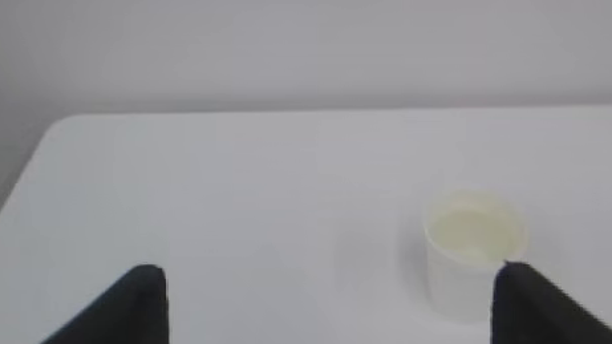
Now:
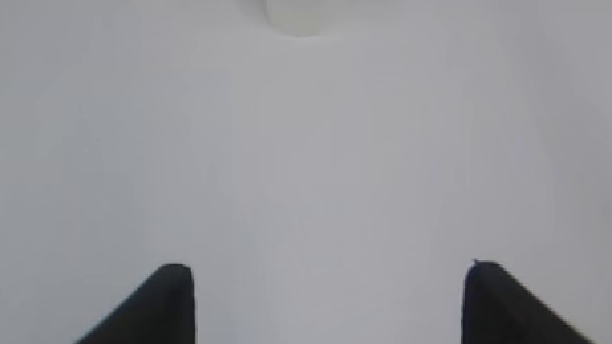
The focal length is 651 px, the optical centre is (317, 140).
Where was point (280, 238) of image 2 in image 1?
out of view
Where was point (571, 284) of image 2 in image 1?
out of view
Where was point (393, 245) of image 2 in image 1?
out of view
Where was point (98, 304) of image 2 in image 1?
out of view
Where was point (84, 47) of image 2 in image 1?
out of view
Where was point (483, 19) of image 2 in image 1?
out of view
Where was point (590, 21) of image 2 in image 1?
out of view
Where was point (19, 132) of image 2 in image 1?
out of view
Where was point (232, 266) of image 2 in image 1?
out of view
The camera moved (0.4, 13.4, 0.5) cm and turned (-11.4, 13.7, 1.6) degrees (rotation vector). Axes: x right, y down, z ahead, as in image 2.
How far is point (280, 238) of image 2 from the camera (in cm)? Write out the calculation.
In image 1: out of view, so can't triangulate
Depth ≈ 41.0 cm
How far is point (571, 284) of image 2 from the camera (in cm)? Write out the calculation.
In image 1: out of view, so can't triangulate
Depth ≈ 41.3 cm
